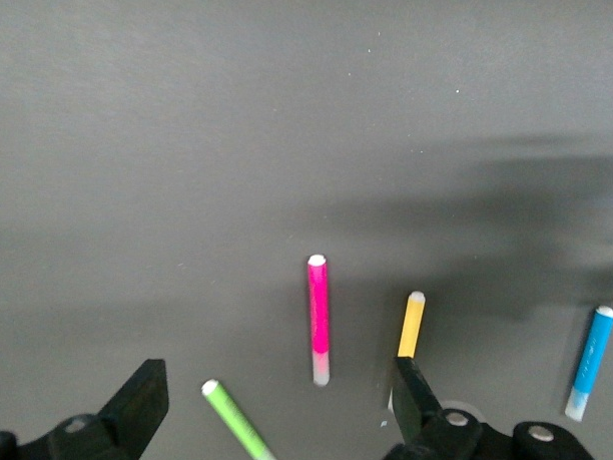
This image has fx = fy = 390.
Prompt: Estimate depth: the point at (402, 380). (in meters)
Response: 0.132 meters

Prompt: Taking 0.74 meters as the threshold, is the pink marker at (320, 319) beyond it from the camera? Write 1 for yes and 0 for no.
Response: 0

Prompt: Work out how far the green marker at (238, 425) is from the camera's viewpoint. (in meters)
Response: 0.383 meters

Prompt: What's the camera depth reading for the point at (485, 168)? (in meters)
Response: 0.350 meters

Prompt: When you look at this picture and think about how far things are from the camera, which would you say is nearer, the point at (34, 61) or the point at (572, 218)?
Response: The point at (34, 61)

